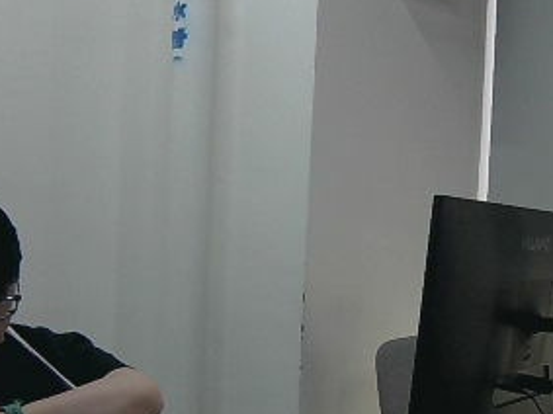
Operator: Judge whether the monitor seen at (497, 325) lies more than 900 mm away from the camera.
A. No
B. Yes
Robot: B
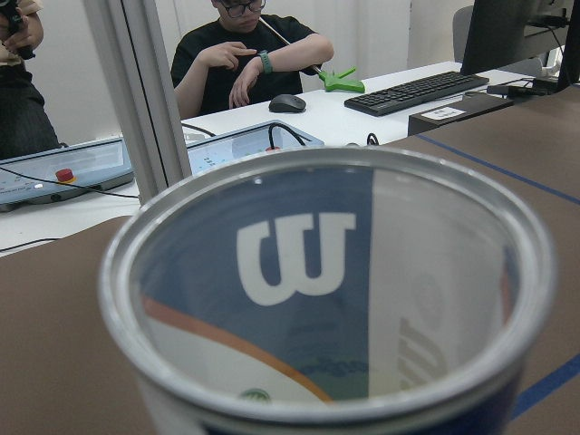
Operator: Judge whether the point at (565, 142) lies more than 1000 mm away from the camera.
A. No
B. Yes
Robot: A
